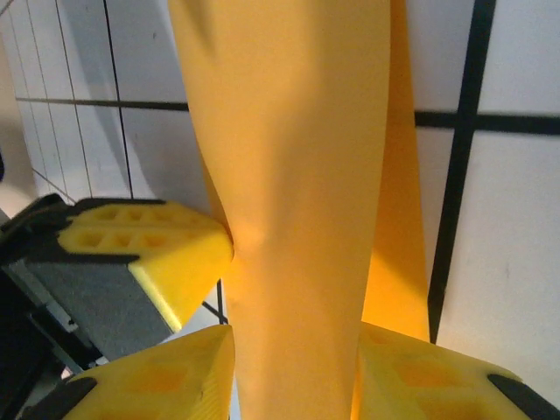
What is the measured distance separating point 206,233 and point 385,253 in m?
0.07

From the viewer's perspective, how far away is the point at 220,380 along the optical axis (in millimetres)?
78

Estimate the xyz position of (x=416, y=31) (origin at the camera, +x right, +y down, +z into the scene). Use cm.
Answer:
(3.0, -4.0, 7.5)

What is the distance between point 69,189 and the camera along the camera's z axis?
36.3 centimetres

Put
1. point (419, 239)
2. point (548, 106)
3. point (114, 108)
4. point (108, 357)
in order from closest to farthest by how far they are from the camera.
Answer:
1. point (548, 106)
2. point (419, 239)
3. point (108, 357)
4. point (114, 108)

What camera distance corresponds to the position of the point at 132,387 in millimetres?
63

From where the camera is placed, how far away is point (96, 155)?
26.6cm

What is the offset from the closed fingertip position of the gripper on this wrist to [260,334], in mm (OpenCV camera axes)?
(-10, 17, 53)

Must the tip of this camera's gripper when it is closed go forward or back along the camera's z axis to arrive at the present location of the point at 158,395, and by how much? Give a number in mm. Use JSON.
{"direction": "back", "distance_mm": 34}

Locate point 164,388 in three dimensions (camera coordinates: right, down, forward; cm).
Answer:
(-2.1, 3.2, 6.4)

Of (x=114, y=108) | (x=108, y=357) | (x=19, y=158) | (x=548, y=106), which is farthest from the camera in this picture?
(x=19, y=158)

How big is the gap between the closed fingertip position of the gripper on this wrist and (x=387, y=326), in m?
0.03

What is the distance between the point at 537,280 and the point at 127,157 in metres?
0.22

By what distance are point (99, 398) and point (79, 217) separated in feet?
0.35

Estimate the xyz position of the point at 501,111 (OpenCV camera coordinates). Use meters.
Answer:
(0.043, -0.020, 0.067)

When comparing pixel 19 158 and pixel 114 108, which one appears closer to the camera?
pixel 114 108

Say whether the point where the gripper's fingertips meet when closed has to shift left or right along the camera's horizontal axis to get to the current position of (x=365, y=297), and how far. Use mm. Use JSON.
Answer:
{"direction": "right", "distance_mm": 23}

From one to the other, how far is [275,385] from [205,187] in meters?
0.09

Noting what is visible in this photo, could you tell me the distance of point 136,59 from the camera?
7.03 inches

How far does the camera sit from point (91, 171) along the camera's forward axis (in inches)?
11.31

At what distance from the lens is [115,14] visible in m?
0.18

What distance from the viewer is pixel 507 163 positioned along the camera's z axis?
2.67 inches

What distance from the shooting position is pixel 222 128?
0.13m

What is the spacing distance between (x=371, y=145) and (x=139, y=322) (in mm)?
103

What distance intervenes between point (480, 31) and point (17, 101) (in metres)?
0.59

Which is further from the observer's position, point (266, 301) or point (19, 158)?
point (19, 158)

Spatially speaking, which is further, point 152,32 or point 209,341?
point 152,32
